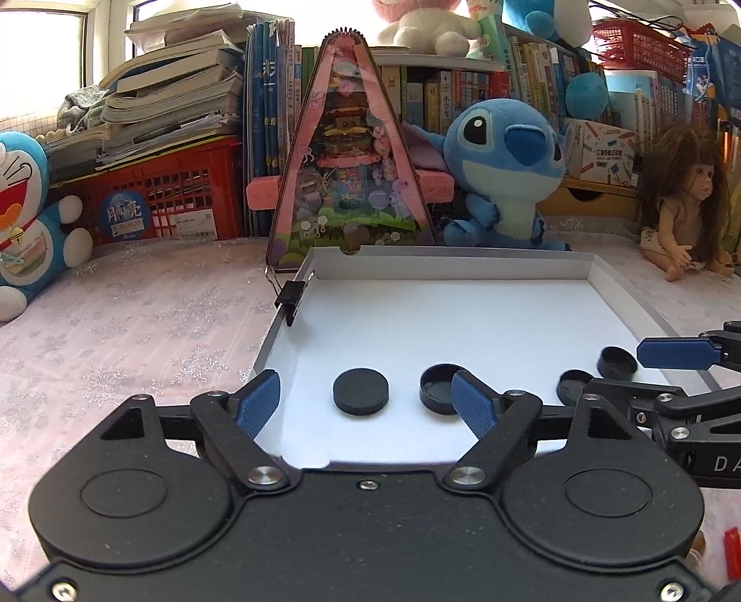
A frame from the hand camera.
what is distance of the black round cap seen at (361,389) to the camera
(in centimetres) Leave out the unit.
20.0
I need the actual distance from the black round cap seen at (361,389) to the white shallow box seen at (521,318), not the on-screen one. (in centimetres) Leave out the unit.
15.7
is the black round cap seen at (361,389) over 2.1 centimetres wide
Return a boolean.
True
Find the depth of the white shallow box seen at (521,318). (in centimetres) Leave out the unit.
27.4
